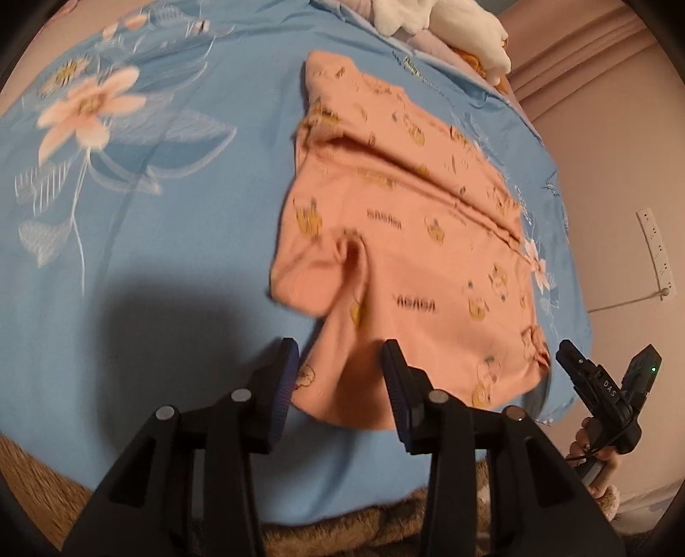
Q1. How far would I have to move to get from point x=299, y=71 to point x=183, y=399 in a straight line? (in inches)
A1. about 11 inches

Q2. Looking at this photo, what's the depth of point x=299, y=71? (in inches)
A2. about 8 inches

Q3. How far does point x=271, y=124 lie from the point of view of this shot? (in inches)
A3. about 6 inches

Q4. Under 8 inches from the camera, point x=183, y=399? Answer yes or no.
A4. yes

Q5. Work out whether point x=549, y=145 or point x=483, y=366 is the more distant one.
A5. point x=549, y=145

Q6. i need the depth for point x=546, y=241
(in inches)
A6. about 17 inches

